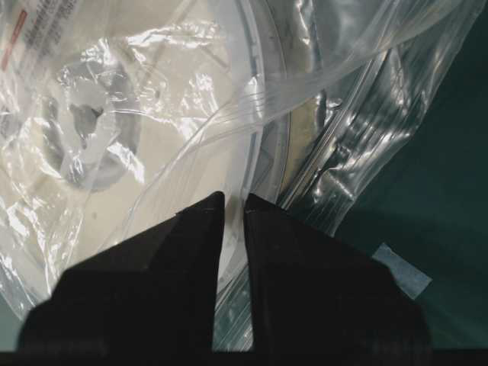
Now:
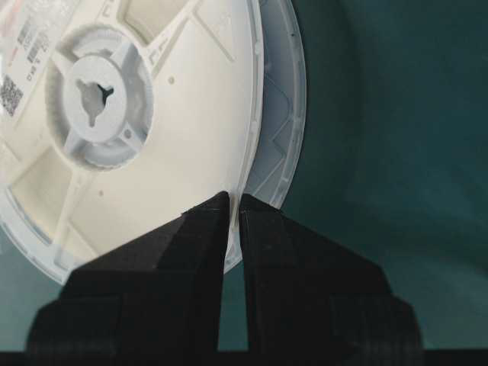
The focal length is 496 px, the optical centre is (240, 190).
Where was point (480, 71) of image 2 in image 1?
out of view
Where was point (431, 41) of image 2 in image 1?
out of view
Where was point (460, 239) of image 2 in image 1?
out of view
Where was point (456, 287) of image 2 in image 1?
out of view
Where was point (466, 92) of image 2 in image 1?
out of view
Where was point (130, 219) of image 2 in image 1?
out of view
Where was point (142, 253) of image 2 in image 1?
on the gripper
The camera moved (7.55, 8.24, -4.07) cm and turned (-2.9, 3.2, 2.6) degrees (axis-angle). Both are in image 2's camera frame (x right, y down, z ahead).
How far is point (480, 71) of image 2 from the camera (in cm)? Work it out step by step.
Same point in image 1: out of view, so can't triangulate
Depth ≈ 13.9 cm
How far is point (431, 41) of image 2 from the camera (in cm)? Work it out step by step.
Same point in image 1: out of view, so can't triangulate
Depth ≈ 14.5 cm
